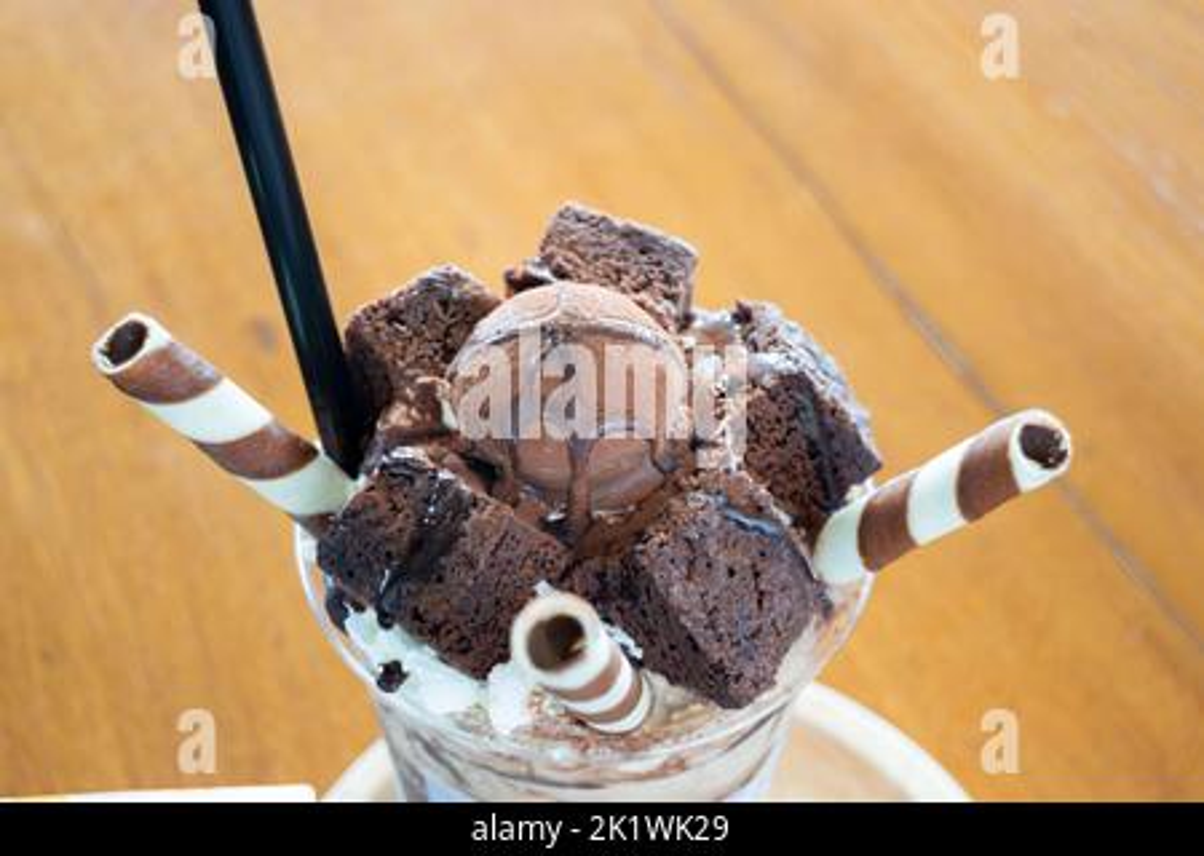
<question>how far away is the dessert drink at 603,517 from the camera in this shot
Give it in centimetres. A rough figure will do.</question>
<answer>39 centimetres</answer>
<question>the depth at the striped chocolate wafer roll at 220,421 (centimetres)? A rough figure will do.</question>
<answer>39 centimetres</answer>
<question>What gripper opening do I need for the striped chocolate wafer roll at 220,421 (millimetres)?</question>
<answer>11 millimetres</answer>
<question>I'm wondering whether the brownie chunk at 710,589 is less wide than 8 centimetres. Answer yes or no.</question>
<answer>yes</answer>
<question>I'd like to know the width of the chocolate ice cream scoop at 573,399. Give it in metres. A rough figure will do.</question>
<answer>0.04 metres</answer>
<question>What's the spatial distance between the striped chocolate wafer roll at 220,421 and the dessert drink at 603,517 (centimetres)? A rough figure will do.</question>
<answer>6 centimetres</answer>
